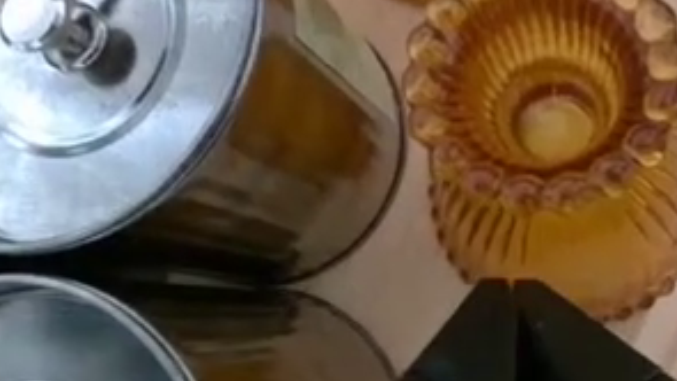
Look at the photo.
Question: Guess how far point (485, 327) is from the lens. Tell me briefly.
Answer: I'd estimate 0.085 meters.

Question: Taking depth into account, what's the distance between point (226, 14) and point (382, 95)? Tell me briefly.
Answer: About 0.069 meters.

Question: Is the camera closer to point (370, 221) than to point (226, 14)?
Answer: No.

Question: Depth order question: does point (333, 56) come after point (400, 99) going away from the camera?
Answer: No.

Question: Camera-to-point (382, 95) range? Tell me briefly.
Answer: About 0.183 meters.

